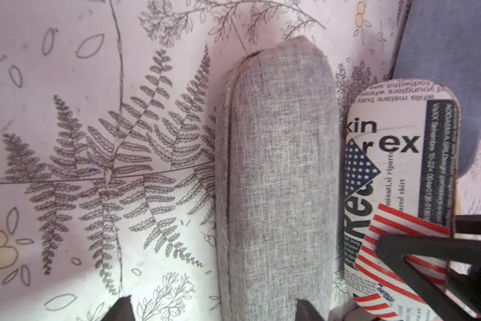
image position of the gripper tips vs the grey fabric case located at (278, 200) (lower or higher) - lower
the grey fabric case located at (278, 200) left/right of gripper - right
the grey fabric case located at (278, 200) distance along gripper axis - 3.7 cm
